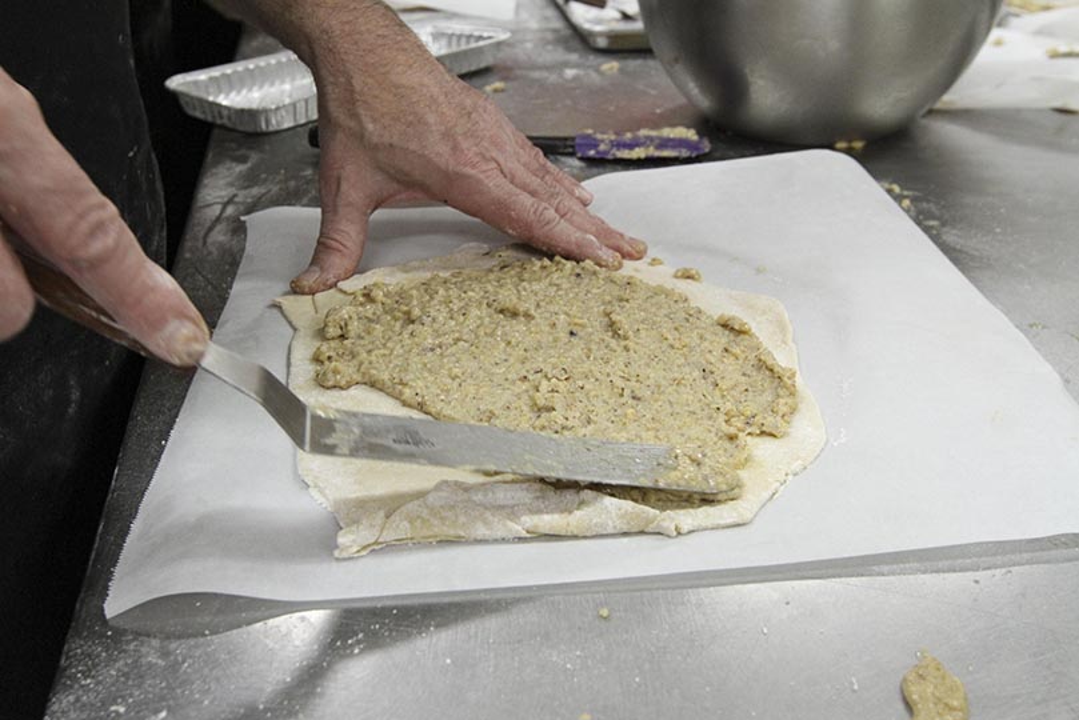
[request] How distant is the aluminum foil pan at <294, 83> from pixel <648, 230> in cm?
[reply] 31.8 cm
[request] Pixel <648, 230> — depth in cm?
[reply] 82.3 cm
[request] For this image, determine the depth of the aluminum foil pan. Measure in cm.
[reply] 100.9 cm
